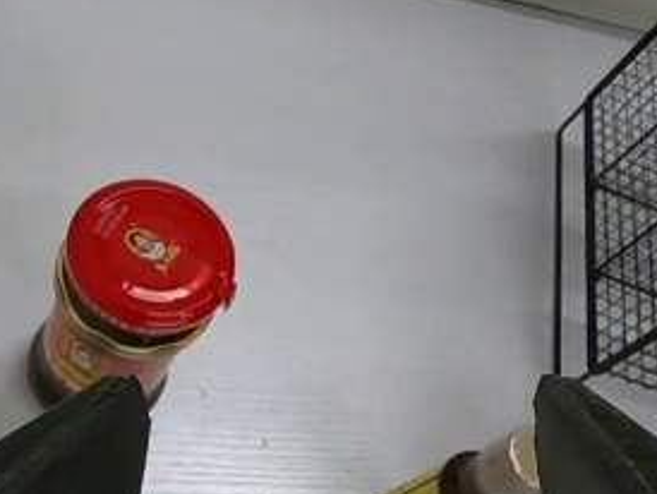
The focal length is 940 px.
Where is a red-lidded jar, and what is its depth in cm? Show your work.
Position in the image: (147, 255)
Edge pixels: (56, 279), (208, 323)
Size in pixels = √((208 − 56)² + (323 − 279)²) = 158 px
Real size ≈ 5.9 cm
Distance = focal length × real size ÷ size in pixels = 940 × 5.9 ÷ 158 = 35.1 cm
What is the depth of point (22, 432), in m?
0.12
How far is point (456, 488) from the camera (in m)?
0.40
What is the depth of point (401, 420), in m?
0.53
